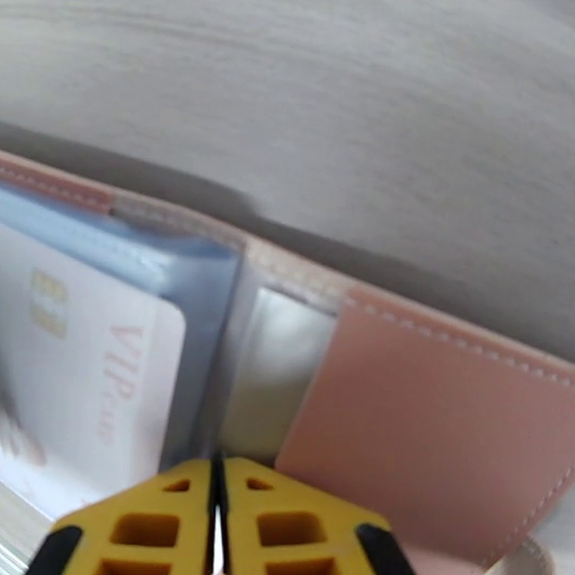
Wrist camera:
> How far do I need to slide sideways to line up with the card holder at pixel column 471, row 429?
38 millimetres to the right
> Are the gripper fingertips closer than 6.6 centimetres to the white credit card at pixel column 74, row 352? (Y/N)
Y
